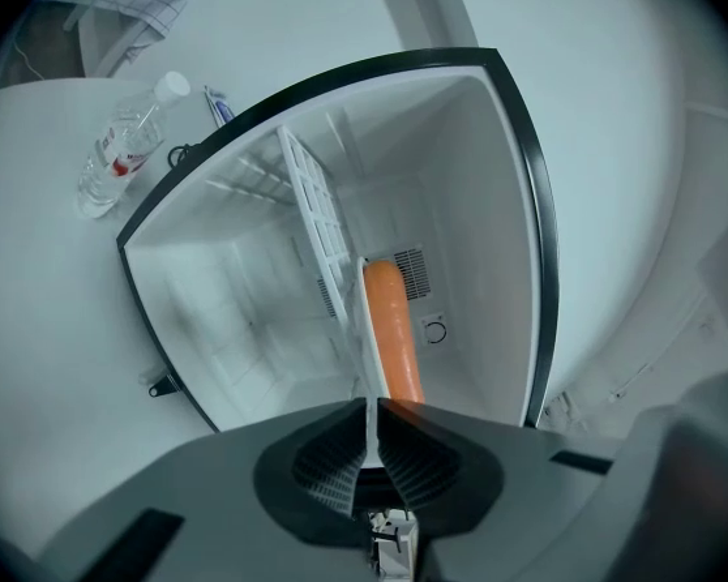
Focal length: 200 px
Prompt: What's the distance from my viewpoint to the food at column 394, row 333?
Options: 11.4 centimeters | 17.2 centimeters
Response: 17.2 centimeters

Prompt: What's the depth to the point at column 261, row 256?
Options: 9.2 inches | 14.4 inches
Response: 14.4 inches

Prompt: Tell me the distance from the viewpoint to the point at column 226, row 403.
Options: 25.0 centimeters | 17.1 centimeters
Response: 25.0 centimeters

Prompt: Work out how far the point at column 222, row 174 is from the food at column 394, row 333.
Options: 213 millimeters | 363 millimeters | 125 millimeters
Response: 213 millimeters

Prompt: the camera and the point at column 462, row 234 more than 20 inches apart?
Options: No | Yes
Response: No

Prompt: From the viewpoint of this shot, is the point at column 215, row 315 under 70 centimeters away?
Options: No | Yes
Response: Yes

